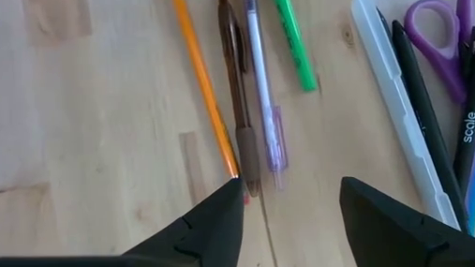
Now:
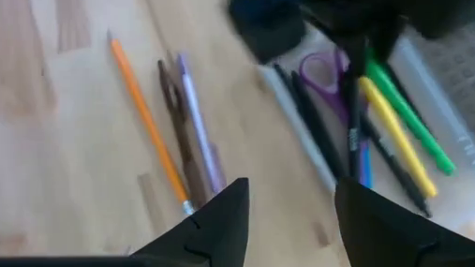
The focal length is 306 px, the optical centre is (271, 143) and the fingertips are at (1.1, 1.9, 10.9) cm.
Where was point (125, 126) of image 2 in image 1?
[170, 70]
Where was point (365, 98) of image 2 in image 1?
out of view
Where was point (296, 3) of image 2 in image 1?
out of view
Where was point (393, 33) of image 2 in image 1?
out of view
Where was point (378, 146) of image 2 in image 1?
out of view
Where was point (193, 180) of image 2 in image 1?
[246, 151]
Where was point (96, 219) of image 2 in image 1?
[127, 179]
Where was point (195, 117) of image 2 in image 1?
[258, 70]
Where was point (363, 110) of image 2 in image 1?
out of view
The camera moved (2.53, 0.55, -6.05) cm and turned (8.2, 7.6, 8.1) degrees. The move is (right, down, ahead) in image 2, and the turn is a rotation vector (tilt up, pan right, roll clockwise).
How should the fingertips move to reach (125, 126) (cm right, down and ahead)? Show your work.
Match in image 1: (170, 70)
Lens distortion: small
Without the rotation = (170, 70) rotated by (-8.2, -7.6, -8.1) degrees = (119, 130)
Disparity in x = 119 - 125 = -6 px, too small to triangulate
Estimated depth: about 25.5 cm
Right of the camera = (x - centre x) * depth / focal length = (125 - 271) * 25.5 / 306 = -12.2 cm
Down from the camera = (y - centre y) * depth / focal length = (126 - 143) * 25.5 / 306 = -1.4 cm
From the fingertips = (right, down, depth) - fingertips = (-12.2, -1.4, 25.5) - (1.1, 1.9, 10.9) = (-13.3, -3.3, 14.6) cm
Between the fingers? no
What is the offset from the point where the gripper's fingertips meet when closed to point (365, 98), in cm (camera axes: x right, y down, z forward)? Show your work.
Match in image 1: out of view, so can't triangulate
Estimated depth: about 27.7 cm
Right of the camera = (x - centre x) * depth / focal length = (365 - 271) * 27.7 / 306 = 8.5 cm
Down from the camera = (y - centre y) * depth / focal length = (98 - 143) * 27.7 / 306 = -4.1 cm
From the fingertips = (right, down, depth) - fingertips = (8.5, -4.1, 27.7) - (1.1, 1.9, 10.9) = (7.4, -6.0, 16.8) cm
Between the fingers? no
